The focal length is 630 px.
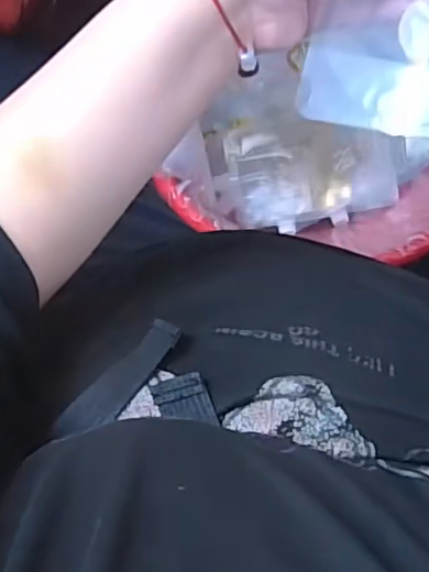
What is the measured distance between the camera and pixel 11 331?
30.6 cm

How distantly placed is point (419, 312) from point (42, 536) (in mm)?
260

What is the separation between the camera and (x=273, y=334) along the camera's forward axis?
0.340m

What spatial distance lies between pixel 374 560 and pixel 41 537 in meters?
0.112

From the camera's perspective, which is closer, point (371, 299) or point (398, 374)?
point (398, 374)

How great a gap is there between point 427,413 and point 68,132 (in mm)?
217

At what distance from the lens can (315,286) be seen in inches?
15.78

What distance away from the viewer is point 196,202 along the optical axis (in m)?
0.579

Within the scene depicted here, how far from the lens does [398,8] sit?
324mm

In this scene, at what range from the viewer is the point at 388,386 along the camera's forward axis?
325 mm

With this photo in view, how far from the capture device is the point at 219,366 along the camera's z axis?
12.65 inches

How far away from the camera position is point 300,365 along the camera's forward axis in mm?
325

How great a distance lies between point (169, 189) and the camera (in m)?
0.569

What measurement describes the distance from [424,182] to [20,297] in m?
0.502

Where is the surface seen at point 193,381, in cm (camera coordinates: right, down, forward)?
(-1.2, 4.6, 30.8)

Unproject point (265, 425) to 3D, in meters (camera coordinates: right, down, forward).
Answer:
(0.022, 0.065, 0.302)

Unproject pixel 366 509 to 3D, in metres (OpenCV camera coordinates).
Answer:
(0.054, 0.081, 0.244)

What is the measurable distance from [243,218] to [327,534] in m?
0.538

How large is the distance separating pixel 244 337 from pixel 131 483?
0.129 meters
